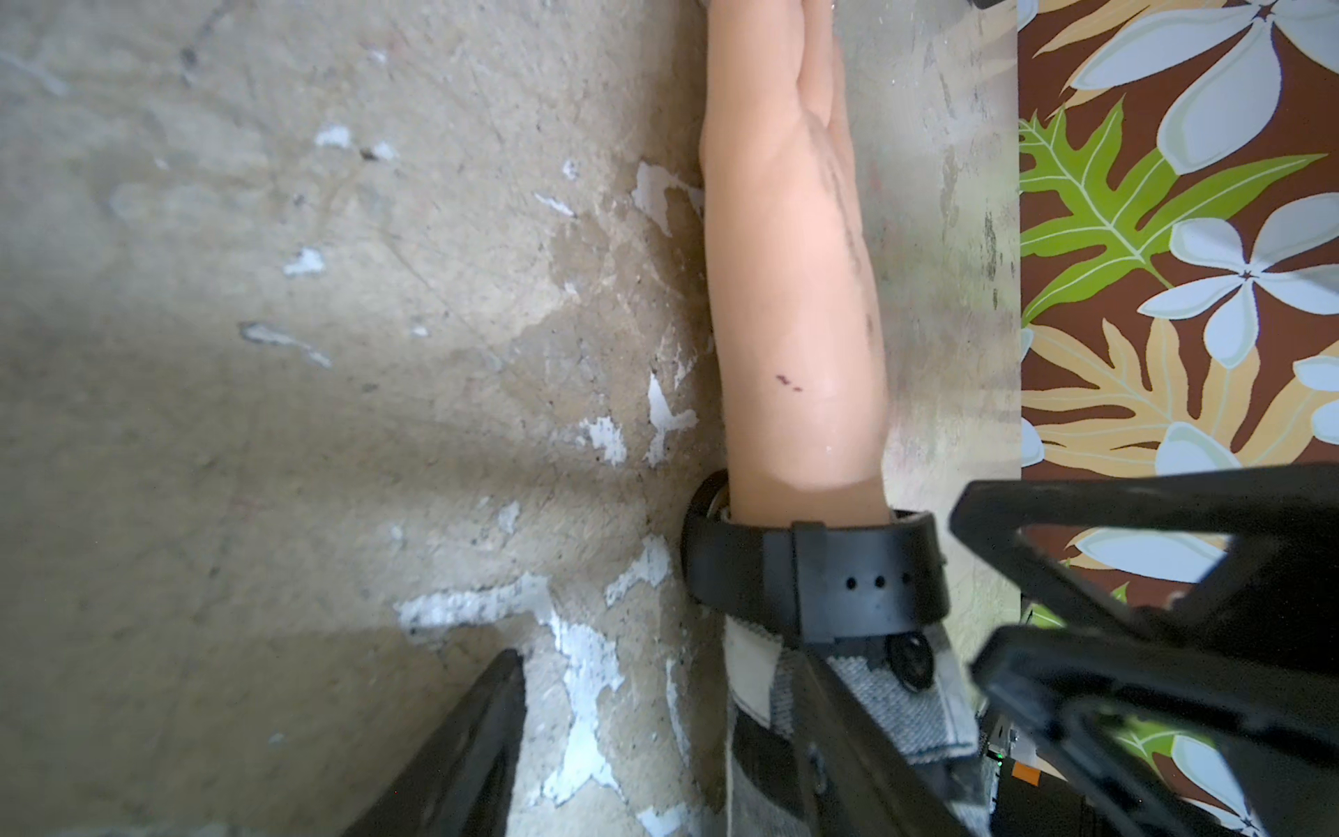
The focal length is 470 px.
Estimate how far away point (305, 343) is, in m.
0.074
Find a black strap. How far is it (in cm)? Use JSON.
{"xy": [816, 582], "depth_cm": 9.9}
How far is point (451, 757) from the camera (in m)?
0.067
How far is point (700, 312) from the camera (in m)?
0.141
